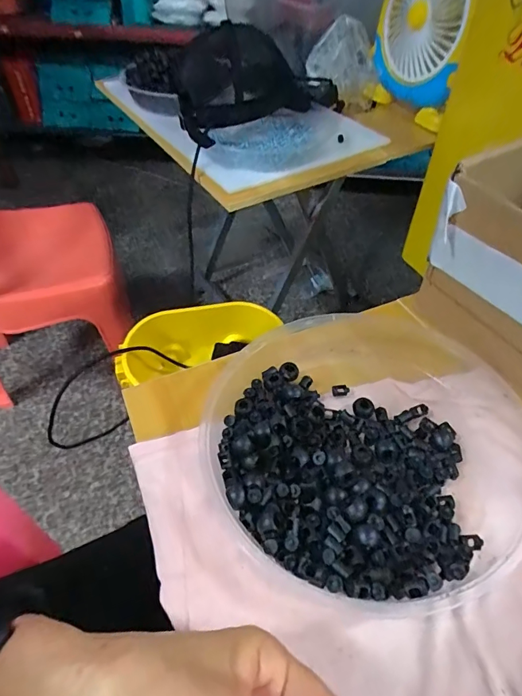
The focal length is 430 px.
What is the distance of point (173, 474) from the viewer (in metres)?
0.328

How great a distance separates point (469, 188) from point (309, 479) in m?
0.255

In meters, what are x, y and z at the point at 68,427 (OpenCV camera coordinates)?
(-0.427, 0.178, 0.966)

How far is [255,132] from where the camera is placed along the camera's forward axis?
71.6 cm

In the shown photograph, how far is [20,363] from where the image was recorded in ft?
3.607

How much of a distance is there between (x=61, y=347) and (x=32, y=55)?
97.5cm

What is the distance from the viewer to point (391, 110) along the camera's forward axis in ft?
2.741

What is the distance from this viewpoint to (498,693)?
0.792ft

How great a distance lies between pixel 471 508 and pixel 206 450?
199 millimetres

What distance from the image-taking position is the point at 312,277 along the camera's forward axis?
1.307 m

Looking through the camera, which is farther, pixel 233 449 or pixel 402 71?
pixel 402 71

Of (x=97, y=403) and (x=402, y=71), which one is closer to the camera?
(x=402, y=71)

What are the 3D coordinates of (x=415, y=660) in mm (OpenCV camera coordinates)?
(89, 180, 251)

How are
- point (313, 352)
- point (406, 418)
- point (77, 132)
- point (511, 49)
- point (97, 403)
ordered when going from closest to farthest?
1. point (406, 418)
2. point (313, 352)
3. point (511, 49)
4. point (97, 403)
5. point (77, 132)

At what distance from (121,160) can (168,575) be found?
67.74 inches

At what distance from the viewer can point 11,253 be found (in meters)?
0.886

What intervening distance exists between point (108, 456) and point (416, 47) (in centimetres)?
96.8

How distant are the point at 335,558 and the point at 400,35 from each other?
0.859 metres

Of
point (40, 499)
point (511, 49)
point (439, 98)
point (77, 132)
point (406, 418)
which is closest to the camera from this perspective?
point (406, 418)

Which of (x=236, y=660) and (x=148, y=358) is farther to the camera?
(x=148, y=358)

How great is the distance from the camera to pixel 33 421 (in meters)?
0.969

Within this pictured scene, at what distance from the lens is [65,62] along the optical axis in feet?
4.273

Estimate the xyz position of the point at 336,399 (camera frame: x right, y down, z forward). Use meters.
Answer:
(0.066, 0.045, 0.378)
